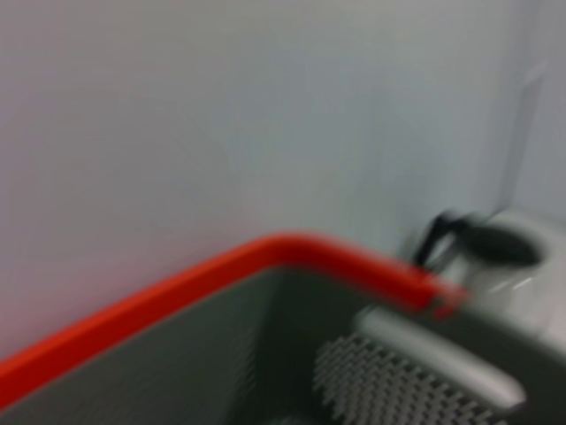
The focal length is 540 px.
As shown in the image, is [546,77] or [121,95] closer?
[121,95]

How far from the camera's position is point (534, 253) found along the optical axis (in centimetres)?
54.5

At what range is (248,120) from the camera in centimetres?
37.1

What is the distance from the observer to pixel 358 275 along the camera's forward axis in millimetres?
375

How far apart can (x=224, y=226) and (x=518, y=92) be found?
21.25 inches

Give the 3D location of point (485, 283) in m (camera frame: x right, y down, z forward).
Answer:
(0.216, 0.070, 0.560)

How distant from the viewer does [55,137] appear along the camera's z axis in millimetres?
276

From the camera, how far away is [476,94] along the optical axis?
25.78 inches

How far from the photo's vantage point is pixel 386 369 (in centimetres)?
38.1

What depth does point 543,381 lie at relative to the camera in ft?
0.99

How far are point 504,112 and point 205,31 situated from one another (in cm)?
55.5

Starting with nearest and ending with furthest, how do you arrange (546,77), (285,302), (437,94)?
(285,302)
(437,94)
(546,77)

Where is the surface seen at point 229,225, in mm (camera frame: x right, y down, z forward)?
(-35, 7, 397)

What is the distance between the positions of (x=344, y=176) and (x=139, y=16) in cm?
24.8

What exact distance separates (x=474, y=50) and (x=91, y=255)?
48.7cm

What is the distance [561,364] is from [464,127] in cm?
41.6

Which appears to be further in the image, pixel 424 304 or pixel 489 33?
pixel 489 33

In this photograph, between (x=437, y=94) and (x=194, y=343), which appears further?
(x=437, y=94)

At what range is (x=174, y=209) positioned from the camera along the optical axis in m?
0.35

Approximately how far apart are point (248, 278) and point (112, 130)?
0.15 metres

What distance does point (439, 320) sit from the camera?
33.8 cm

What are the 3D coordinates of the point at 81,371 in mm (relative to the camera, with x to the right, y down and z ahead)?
(-111, 88, 310)

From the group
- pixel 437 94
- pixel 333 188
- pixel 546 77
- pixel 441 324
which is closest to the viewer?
pixel 441 324
